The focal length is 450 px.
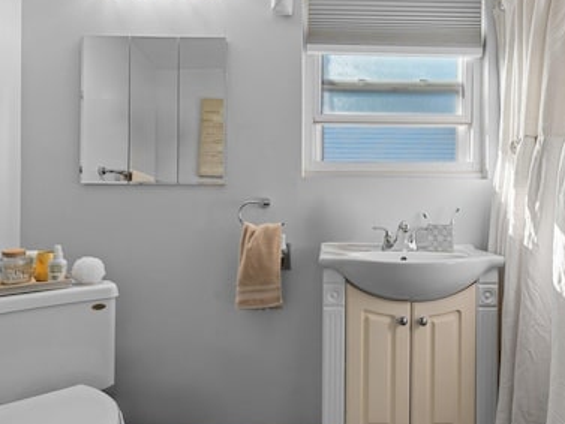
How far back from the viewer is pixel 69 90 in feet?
7.08

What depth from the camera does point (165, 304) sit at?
6.88ft

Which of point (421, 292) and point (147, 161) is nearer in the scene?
point (421, 292)

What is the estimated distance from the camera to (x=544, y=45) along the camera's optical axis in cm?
144

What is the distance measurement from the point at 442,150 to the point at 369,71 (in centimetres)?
52

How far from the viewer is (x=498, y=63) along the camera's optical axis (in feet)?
6.45

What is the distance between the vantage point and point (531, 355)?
4.46 feet

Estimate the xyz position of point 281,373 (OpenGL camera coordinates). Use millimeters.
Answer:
(1, -737, -2043)

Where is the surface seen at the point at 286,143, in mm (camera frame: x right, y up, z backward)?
(30, 308, -2054)

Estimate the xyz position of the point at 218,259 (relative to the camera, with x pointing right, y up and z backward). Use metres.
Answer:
(-0.28, -0.22, -2.08)

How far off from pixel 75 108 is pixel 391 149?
4.73 ft

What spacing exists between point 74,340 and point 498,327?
154cm

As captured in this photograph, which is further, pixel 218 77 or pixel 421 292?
pixel 218 77

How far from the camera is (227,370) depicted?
2063mm

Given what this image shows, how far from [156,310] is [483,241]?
4.98 ft

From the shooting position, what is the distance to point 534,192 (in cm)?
139

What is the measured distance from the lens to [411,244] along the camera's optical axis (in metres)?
1.88

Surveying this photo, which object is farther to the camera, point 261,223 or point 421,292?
point 261,223

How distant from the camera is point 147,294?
82.8 inches

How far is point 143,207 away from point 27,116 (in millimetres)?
648

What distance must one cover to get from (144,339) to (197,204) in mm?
651
